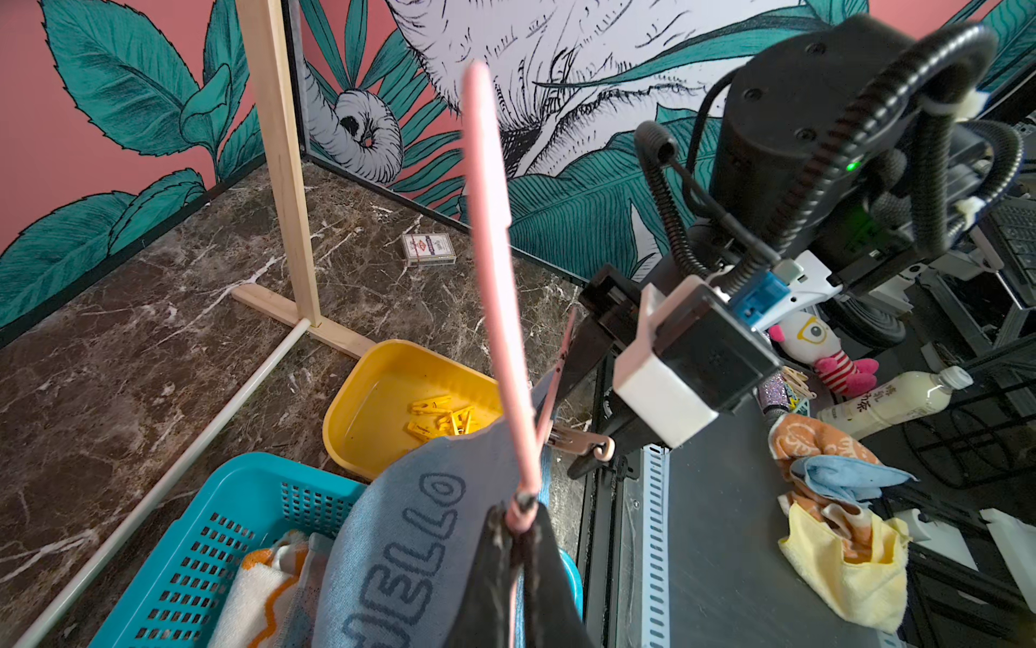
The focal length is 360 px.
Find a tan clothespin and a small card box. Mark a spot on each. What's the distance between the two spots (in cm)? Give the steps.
Tan clothespin: pixel (581, 444), depth ≈ 21.4 cm
Small card box: pixel (430, 249), depth ≈ 66.1 cm
Difference in the image plane ≈ 26.0 cm
Depth difference = 66.1 - 21.4 = 44.7 cm
Total distance = sqrt(difference in the image plane^2 + depth difference^2) = sqrt(26.0^2 + 44.7^2) = 51.7 cm
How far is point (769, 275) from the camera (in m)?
0.12
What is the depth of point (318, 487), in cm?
32.9
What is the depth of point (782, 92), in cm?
14.4
